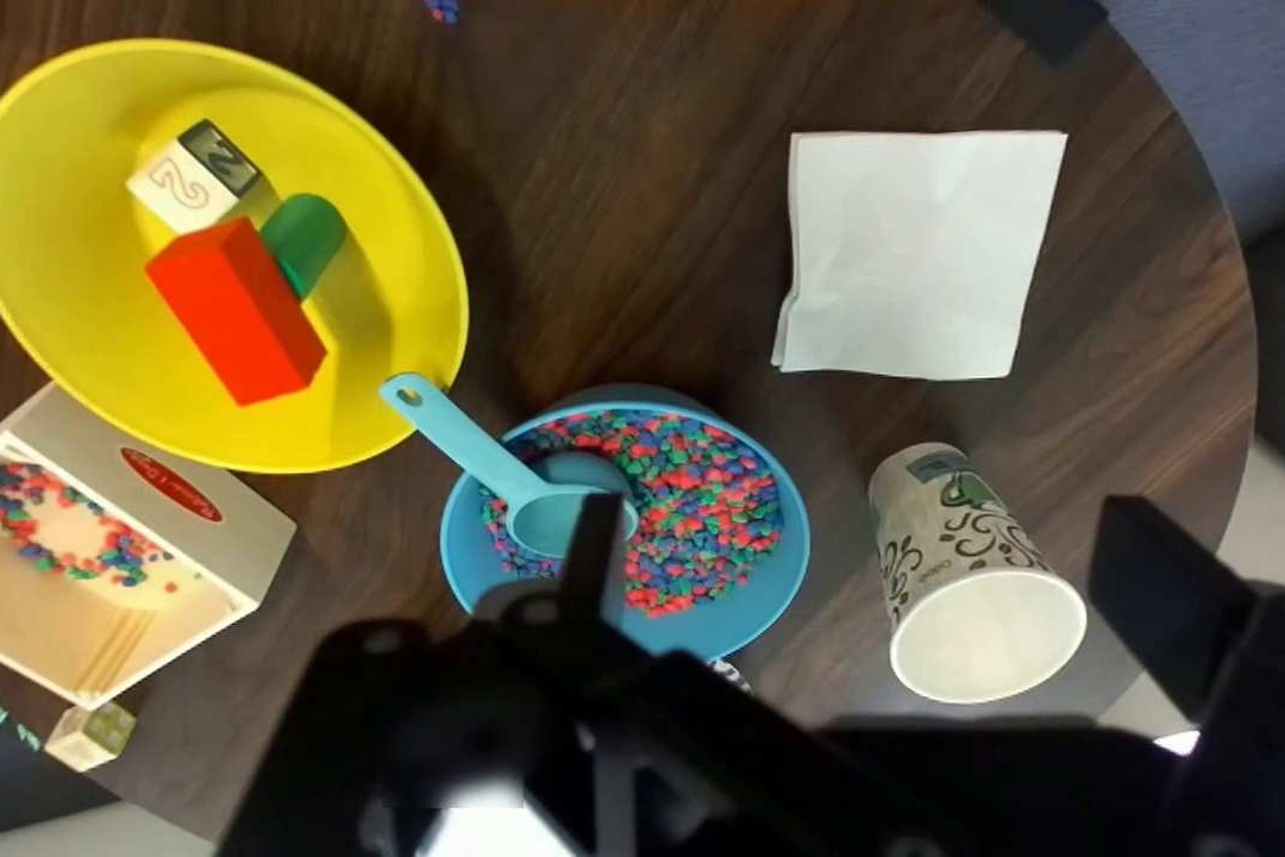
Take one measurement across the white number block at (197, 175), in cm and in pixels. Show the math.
Actual size ≈ 4.0 cm
Endpoints: (158, 215), (230, 143)
Size in pixels = √((230 - 158)² + (215 - 143)²) = 102 px
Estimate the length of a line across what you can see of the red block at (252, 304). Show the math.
Actual size ≈ 3.8 cm
Endpoints: (195, 342), (287, 282)
Size in pixels = √((287 - 195)² + (342 - 282)²) = 110 px
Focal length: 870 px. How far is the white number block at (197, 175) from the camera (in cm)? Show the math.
Distance from the camera = focal length · actual size / size in pixels = 870 · 4.0 / 102 = 34.1 cm
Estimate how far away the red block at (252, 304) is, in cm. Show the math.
Distance from the camera = focal length · actual size / size in pixels = 870 · 3.8 / 110 = 30.1 cm
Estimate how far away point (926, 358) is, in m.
0.439
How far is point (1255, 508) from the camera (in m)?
1.191
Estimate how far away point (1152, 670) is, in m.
0.140
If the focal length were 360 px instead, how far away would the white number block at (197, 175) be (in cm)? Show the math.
Distance from the camera = focal length · actual size / size in pixels = 360 · 4.0 / 102 = 14.1 cm
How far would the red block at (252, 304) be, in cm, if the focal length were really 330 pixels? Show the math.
Distance from the camera = focal length · actual size / size in pixels = 330 · 3.8 / 110 = 11.4 cm
